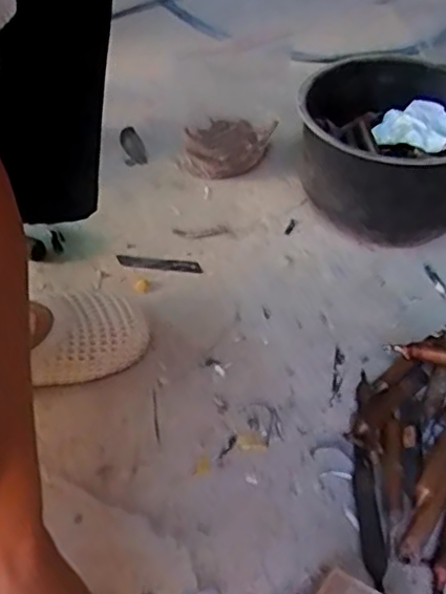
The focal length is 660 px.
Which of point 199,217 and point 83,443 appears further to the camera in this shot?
point 199,217

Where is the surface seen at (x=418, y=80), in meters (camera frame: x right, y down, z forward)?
(0.248, -0.275, 0.822)

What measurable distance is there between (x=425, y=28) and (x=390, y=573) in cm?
89.4

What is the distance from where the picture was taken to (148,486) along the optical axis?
59.3 cm

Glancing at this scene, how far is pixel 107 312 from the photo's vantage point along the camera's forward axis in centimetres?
67.2

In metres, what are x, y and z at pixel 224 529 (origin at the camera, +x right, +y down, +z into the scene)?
(0.001, 0.201, 0.568)

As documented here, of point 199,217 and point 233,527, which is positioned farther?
point 199,217

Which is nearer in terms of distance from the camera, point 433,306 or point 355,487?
point 355,487

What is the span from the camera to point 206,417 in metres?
0.643

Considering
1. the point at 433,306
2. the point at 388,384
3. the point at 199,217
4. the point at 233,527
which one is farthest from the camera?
the point at 199,217

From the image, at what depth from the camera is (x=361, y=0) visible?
3.978ft

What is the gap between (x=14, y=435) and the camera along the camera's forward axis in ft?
1.244

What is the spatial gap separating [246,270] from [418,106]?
1.001 ft

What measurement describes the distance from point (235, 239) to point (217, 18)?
53.0cm

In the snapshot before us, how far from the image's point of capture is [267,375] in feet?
2.209

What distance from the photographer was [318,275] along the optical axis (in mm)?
756

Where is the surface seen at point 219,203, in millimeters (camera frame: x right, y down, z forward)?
(-4, -119, 835)

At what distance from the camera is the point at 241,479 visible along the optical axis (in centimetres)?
60.2

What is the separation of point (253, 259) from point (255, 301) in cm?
7.1

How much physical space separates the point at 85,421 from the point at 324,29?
33.75 inches

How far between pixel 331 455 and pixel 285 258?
0.853ft

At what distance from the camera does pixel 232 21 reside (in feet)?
3.728

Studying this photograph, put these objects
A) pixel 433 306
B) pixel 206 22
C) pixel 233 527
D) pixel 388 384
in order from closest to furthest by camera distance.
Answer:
pixel 233 527 < pixel 388 384 < pixel 433 306 < pixel 206 22
